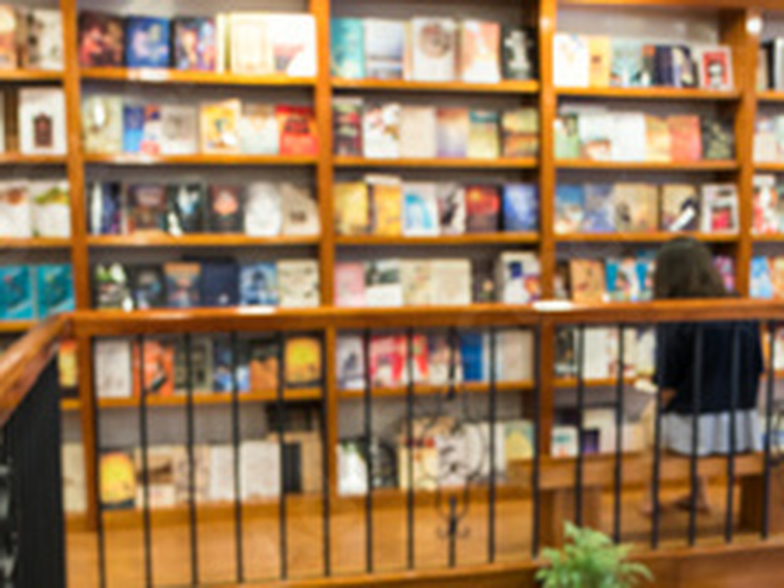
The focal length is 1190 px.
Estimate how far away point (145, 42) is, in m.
4.691
